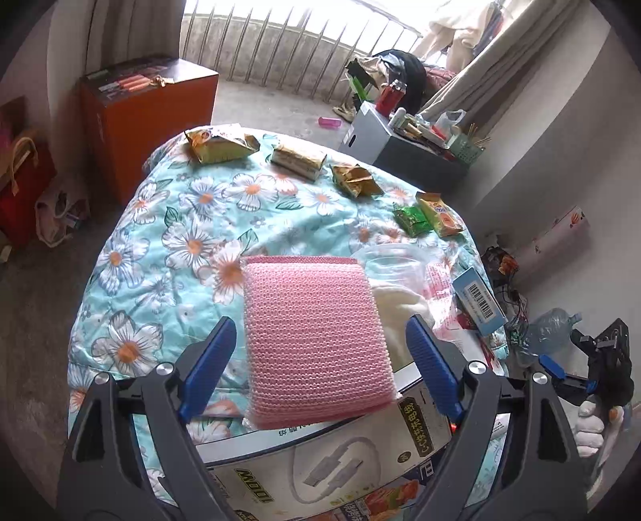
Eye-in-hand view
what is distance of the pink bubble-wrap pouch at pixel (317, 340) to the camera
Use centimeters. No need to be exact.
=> 13 cm, roughly.
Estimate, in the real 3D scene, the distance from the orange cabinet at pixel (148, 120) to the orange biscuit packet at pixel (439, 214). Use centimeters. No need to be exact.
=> Roughly 83 cm.
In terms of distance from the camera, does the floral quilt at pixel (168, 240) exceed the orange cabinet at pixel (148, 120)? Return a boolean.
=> False
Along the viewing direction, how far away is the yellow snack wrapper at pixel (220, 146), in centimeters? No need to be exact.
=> Somewhere near 29 cm.
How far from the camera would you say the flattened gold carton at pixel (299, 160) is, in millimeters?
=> Roughly 333 mm from the viewpoint.
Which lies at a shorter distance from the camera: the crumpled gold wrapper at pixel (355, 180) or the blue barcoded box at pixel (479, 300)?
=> The blue barcoded box is the nearer one.
